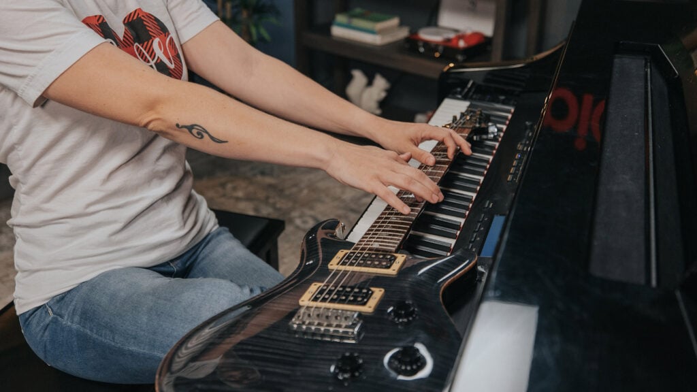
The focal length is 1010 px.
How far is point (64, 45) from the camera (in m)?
1.64
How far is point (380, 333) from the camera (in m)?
1.41
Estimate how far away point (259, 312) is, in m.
1.50
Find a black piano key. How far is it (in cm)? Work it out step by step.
Pixel: (429, 243)
Endpoints: (408, 238), (449, 249)
Size in pixels = √((449 − 408)² + (249 − 238)²) = 42 px
Real size ≈ 7.4 cm
Distance from the camera = focal length × real size / size in pixels = 1010 × 7.4 / 42 = 178.0 cm
